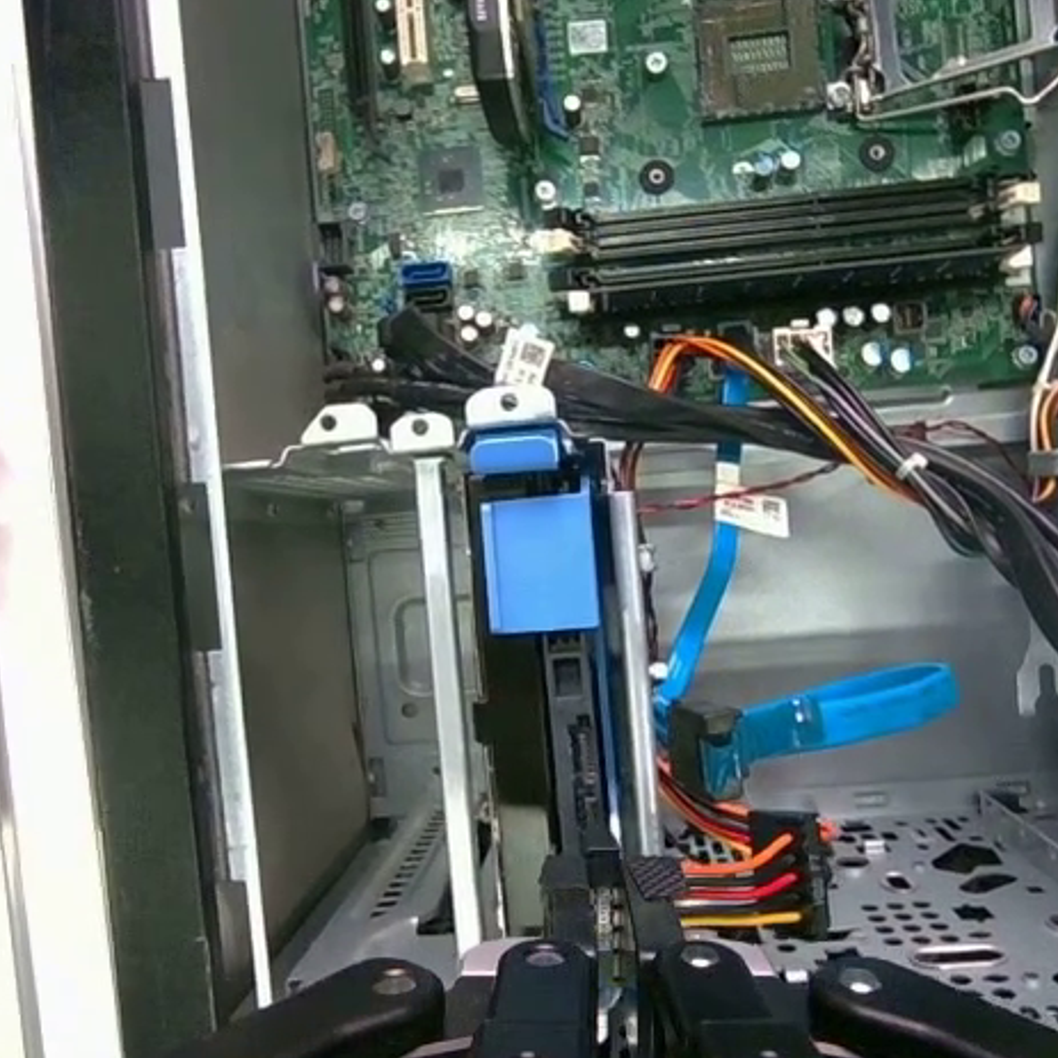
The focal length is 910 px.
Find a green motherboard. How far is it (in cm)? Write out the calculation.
Pixel: (682, 115)
Edges: (316, 189), (992, 189)
Size in the image = 992 - 316 = 676 px
Physical size ~ 22.9 cm
Depth = focal length * physical size / size in the image = 910 * 22.9 / 676 = 30.8 cm
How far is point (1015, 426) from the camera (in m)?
0.310
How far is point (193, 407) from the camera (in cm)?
17.1
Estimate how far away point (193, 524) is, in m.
0.171
